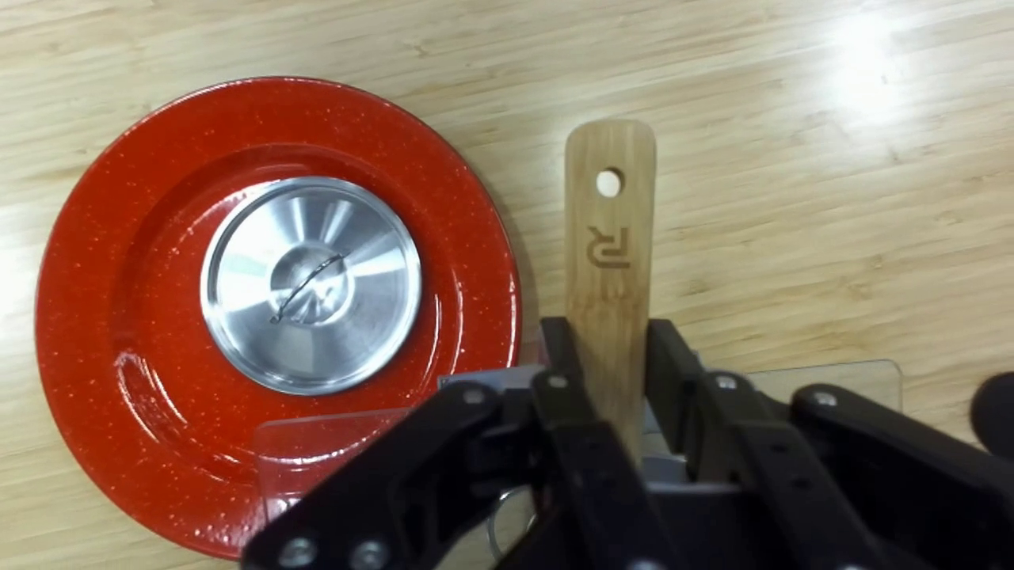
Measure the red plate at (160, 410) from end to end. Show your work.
Real size ≈ 25.1 cm
Opposite edges: (59, 429), (455, 152)
Apparent size = √((455 - 59)² + (429 - 152)²) = 483 px
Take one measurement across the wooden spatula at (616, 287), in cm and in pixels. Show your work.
Real size ≈ 2.3 cm
Opposite edges: (564, 286), (648, 289)
Apparent size = √((648 - 564)² + (289 - 286)²) = 84 px
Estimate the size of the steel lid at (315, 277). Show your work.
Real size ≈ 11.9 cm
Opposite edges: (248, 375), (373, 195)
Apparent size = √((373 - 248)² + (375 - 195)²) = 219 px
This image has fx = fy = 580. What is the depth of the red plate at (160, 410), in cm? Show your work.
Distance from the camera = focal length · real size / apparent size = 580 · 25.1 / 483 = 30.1 cm
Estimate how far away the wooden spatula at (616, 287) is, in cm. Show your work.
Distance from the camera = focal length · real size / apparent size = 580 · 2.3 / 84 = 15.9 cm
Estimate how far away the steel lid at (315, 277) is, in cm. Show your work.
Distance from the camera = focal length · real size / apparent size = 580 · 11.9 / 219 = 31.5 cm
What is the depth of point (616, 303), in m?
0.159
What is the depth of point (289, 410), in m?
0.322
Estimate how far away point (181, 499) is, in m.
0.303
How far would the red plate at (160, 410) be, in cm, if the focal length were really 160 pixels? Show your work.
Distance from the camera = focal length · real size / apparent size = 160 · 25.1 / 483 = 8.3 cm
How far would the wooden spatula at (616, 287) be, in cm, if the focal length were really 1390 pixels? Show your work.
Distance from the camera = focal length · real size / apparent size = 1390 · 2.3 / 84 = 38.1 cm
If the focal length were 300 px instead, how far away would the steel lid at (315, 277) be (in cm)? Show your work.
Distance from the camera = focal length · real size / apparent size = 300 · 11.9 / 219 = 16.3 cm
